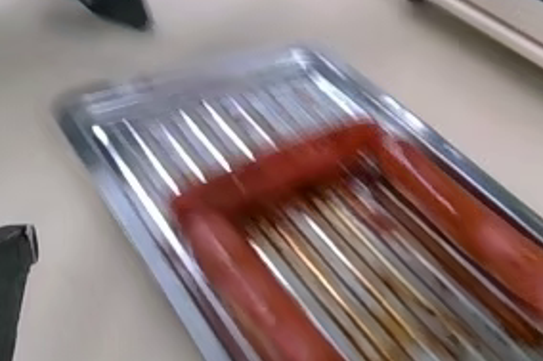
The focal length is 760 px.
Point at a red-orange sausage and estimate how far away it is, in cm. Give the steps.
Position in the image: (278, 174)
Edge pixels: (268, 151), (288, 198)
Size in pixels = √((288 - 268)² + (198 - 151)²) = 51 px
Actual size ≈ 2.0 cm
Distance from the camera = focal length × actual size / size in pixels = 760 × 2.0 / 51 = 29.8 cm
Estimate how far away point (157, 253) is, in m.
0.27
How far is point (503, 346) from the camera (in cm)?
24.0
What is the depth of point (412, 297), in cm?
25.4
